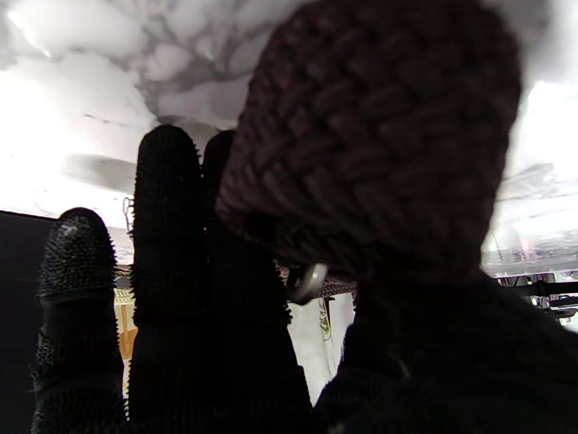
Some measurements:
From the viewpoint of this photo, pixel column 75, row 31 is 2 in away.
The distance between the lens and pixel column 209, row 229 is 3 in.
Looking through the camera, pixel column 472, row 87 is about 2 in away.
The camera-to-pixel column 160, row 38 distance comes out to 2 in.
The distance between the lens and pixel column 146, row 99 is 3 in.
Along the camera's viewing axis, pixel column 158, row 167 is 3 in out.
